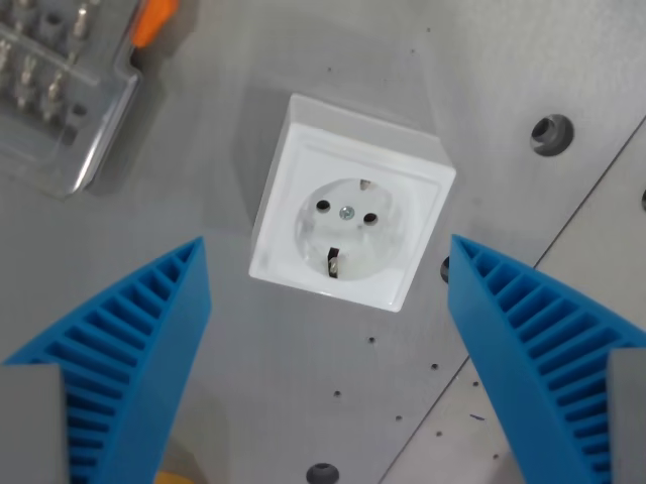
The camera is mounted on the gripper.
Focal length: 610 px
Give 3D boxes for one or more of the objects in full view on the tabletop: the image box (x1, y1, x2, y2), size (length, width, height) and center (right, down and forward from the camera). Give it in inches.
white power socket: [249, 95, 455, 312]; [2.4, 2.4, 2.0]; [0.3, -0.7, 9.4] in

